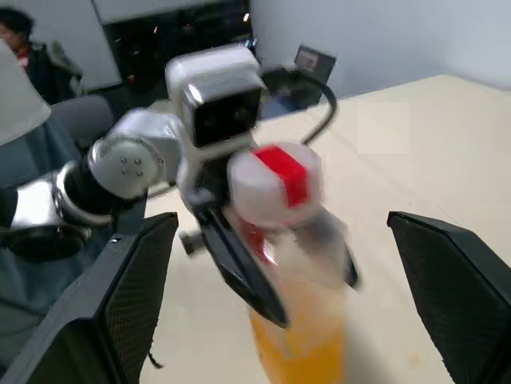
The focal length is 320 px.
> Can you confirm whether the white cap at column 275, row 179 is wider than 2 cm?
Yes
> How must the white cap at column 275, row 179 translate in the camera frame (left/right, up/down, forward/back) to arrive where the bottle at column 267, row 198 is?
Left by 0.3 cm, down by 0.7 cm, forward by 0.2 cm
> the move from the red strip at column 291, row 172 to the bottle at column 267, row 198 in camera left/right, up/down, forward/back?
Left by 1.0 cm, down by 1.0 cm, back by 0.0 cm
